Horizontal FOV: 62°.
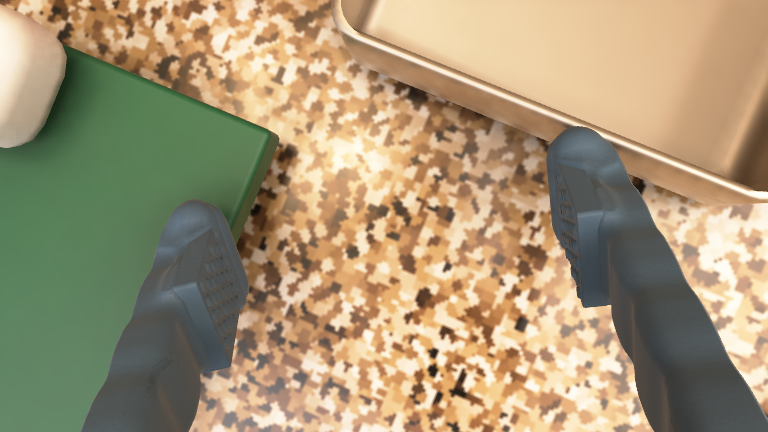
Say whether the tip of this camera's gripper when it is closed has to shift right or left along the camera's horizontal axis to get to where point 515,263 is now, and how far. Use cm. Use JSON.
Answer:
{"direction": "right", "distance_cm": 4.0}

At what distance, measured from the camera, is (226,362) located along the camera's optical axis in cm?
15.3

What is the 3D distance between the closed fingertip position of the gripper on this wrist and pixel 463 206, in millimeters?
36

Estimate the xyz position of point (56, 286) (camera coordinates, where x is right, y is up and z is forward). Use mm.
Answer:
(-97, -21, 190)

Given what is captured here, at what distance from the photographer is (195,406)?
136 mm

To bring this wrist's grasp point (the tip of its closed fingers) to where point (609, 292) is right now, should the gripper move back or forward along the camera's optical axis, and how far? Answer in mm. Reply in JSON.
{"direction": "back", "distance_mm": 38}

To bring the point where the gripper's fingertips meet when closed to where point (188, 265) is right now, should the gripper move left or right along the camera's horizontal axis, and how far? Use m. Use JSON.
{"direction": "left", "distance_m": 0.047}

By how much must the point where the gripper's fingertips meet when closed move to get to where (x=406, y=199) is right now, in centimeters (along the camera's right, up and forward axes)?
(0.6, 0.6, 2.8)

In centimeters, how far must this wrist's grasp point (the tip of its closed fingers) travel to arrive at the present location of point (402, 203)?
2.9

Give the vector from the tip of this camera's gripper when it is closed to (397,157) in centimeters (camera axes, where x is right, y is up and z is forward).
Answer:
(0.3, 2.0, 2.9)

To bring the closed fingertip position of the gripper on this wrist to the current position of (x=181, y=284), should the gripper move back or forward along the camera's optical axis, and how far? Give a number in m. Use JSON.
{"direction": "back", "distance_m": 0.034}

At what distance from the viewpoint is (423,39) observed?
200 millimetres

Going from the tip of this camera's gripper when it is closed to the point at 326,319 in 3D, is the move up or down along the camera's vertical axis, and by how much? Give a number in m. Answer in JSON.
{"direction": "down", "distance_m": 0.033}

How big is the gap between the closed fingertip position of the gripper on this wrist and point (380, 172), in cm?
3.3

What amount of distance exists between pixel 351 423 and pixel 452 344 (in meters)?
0.041

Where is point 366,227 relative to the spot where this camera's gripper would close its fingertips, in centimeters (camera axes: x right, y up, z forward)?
(-0.7, -0.3, 2.9)

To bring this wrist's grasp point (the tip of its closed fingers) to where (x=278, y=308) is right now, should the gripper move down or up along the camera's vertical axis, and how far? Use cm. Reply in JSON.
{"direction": "down", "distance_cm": 2.9}

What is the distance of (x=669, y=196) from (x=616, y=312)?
87 mm

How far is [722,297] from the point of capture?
0.197 m

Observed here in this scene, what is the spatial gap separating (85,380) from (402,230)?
0.345 ft
